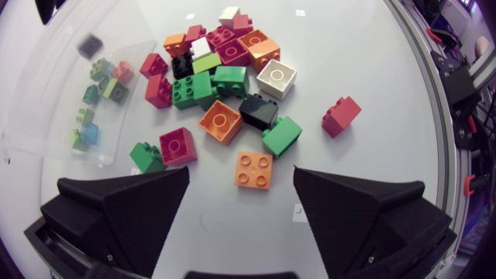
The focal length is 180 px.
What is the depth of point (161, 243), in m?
0.07
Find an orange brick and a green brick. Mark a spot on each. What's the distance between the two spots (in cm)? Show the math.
Orange brick: pixel (253, 166), depth ~ 15.3 cm
Green brick: pixel (280, 138), depth ~ 14.4 cm
Difference across the image ~ 3.3 cm
Depth difference = 15.3 - 14.4 = 0.9 cm
Total distance = sqrt(difference across the image**2 + depth difference**2) = sqrt(3.3**2 + 0.9**2) = 3.4 cm
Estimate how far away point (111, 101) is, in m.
0.19
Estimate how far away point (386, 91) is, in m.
0.17
